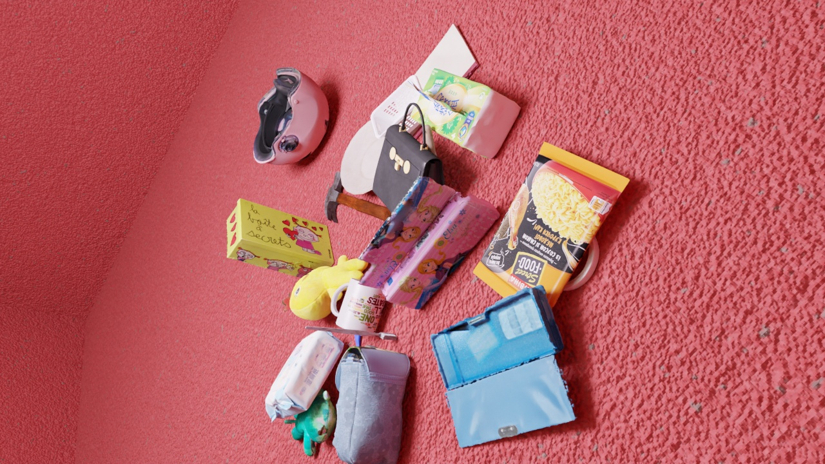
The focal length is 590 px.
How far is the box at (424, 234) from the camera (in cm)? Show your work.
Edge pixels: (468, 195), (389, 302)
Real size ~ 21.2 cm
Apparent size = sqrt((468 - 389)**2 + (302 - 195)**2) = 133 px
Distance from the camera = focal length * real size / apparent size = 590 * 21.2 / 133 = 94.0 cm
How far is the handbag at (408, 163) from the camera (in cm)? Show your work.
Edge pixels: (415, 103), (390, 209)
Real size ~ 19.2 cm
Apparent size = sqrt((415 - 390)**2 + (209 - 103)**2) = 109 px
Distance from the camera = focal length * real size / apparent size = 590 * 19.2 / 109 = 103.9 cm
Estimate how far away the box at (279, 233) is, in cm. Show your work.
Edge pixels: (226, 227), (334, 257)
Real size ~ 24.6 cm
Apparent size = sqrt((334 - 226)**2 + (257 - 227)**2) = 112 px
Distance from the camera = focal length * real size / apparent size = 590 * 24.6 / 112 = 129.6 cm
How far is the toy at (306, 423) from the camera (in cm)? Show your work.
Edge pixels: (294, 439), (334, 406)
Real size ~ 10.0 cm
Apparent size = sqrt((334 - 294)**2 + (439 - 406)**2) = 52 px
Distance from the camera = focal length * real size / apparent size = 590 * 10.0 / 52 = 113.5 cm
